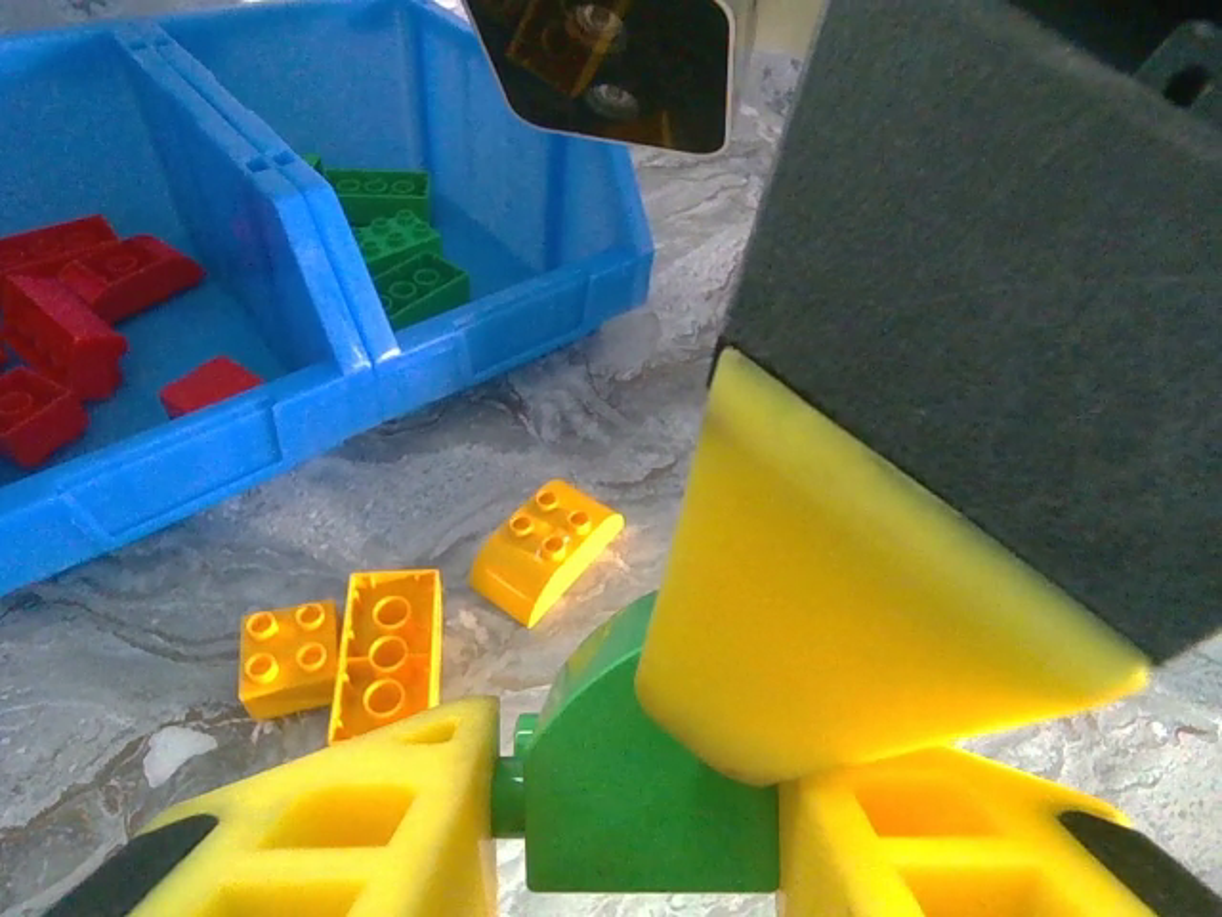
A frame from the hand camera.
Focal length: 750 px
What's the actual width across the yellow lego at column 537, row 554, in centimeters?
3 cm.
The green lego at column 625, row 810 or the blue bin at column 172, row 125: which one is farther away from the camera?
The blue bin.
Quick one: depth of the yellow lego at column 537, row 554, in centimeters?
29 cm.
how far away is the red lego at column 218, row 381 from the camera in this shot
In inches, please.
12 in.
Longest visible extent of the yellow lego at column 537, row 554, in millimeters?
58 mm.
